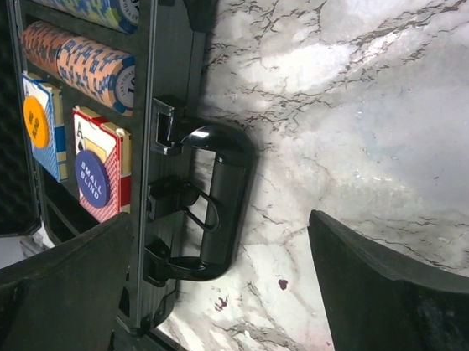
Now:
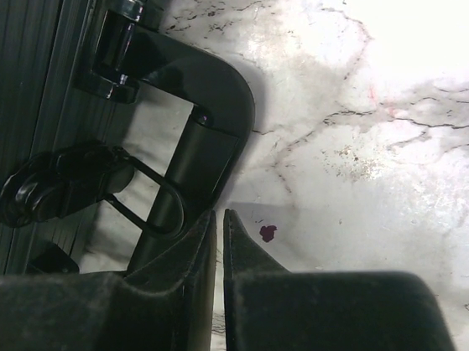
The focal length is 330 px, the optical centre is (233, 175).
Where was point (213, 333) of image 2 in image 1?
[255, 340]
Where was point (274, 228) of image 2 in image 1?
[286, 282]
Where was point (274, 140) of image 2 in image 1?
[282, 228]
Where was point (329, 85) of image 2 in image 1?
[310, 201]
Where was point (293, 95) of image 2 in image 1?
[291, 204]
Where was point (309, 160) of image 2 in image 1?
[302, 244]
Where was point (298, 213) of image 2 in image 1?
[299, 275]
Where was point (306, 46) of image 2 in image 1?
[296, 176]
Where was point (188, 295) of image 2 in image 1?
on the gripper
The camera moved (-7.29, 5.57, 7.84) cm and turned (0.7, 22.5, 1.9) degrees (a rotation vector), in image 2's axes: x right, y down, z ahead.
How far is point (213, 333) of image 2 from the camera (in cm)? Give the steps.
Match in image 1: (255, 340)
Lens distortion: small
Corrected for the turn = (255, 340) rotated by (-0.7, -22.5, -1.9) degrees = (127, 355)
Shift in x = 127 - 213 = -86 px
Pixels from centre = 127 - 233 = -106 px
Depth = (focal length * move right - pixels from centre * move ahead) / shift = (330 * (-7.29) - (-106) * 7.84) / (-86) = (-2405.7 - (-831.04)) / (-86) = -1574.66 / (-86) = 18.3 cm
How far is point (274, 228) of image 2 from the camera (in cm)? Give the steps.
Match in image 1: (286, 282)
Lens distortion: small
Corrected for the turn = (286, 282) rotated by (-0.7, -22.5, -1.9) degrees = (158, 288)
Shift in x = 158 - 274 = -116 px
Pixels from centre = 158 - 233 = -75 px
Depth = (focal length * move right - pixels from centre * move ahead) / shift = (330 * (-7.29) - (-75) * 7.84) / (-116) = (-2405.7 - (-588)) / (-116) = -1817.7 / (-116) = 15.7 cm
